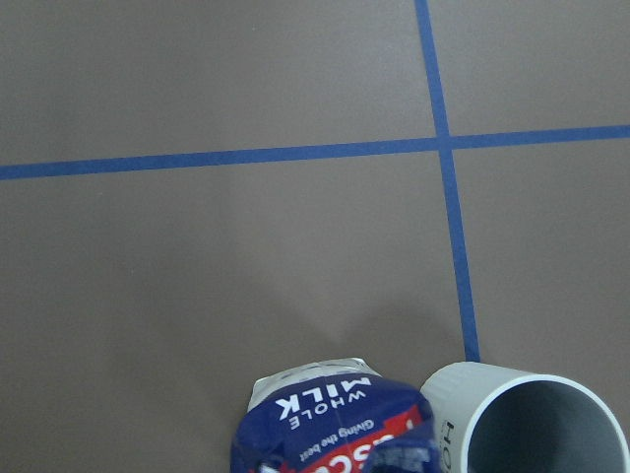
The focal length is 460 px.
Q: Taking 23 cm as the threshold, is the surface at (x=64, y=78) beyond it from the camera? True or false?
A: true
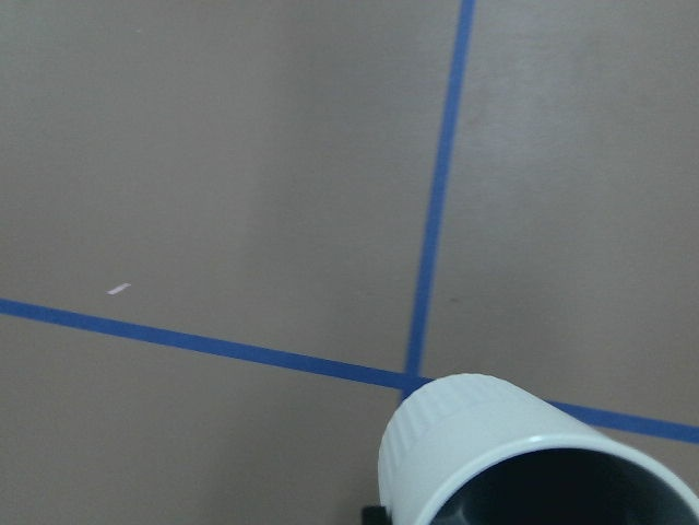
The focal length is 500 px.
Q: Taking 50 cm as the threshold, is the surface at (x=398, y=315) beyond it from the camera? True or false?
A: false
